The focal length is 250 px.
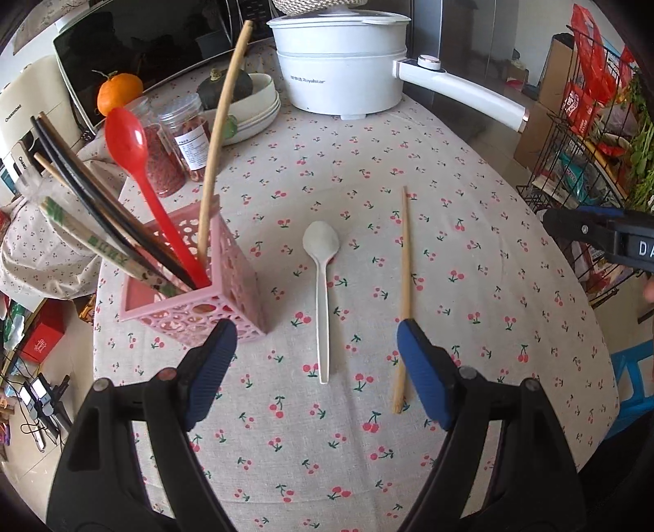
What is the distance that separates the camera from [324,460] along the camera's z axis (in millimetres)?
144

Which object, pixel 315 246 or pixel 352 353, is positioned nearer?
pixel 352 353

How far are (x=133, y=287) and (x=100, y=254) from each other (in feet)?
0.106

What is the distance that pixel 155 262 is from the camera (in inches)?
6.62

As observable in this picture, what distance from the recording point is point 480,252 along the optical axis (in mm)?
222

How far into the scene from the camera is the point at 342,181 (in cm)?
29.3

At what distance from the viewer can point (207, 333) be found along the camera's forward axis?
0.169 metres

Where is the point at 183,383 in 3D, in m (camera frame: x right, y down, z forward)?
(-0.043, 0.041, 0.066)

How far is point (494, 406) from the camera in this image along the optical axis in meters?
0.055

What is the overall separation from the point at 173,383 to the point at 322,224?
211 mm

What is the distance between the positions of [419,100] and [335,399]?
1.970 feet

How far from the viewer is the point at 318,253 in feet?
0.755

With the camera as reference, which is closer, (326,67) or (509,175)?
(326,67)

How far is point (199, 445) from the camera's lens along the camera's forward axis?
15.2 cm

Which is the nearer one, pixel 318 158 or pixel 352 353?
pixel 352 353

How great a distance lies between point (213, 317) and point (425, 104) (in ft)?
1.943

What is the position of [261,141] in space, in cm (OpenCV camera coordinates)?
(-8.4, -17.9, 35.5)
